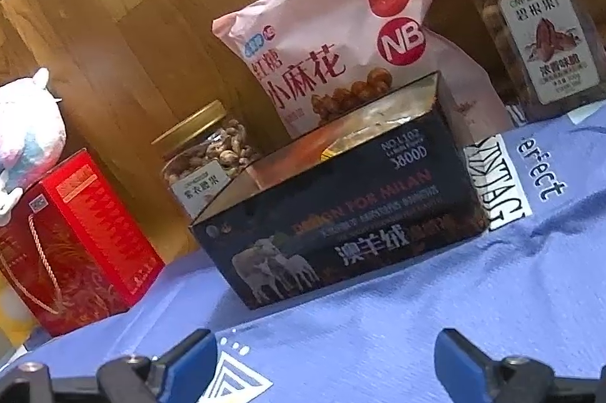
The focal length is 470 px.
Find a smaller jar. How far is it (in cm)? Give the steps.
Position in the image: (205, 148)
Edge pixels: (166, 185), (245, 128)
Size in the image = √((245 − 166)² + (185 − 128)²) = 97 px
Real size ≈ 10.6 cm
Distance from the camera = focal length × real size / size in the image = 470 × 10.6 / 97 = 51.4 cm
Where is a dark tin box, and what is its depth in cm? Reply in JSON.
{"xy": [372, 191], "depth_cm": 28.9}
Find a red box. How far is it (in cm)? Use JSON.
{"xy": [77, 258], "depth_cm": 51.6}
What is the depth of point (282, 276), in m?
0.343
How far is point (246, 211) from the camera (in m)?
0.322
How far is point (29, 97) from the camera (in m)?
0.485
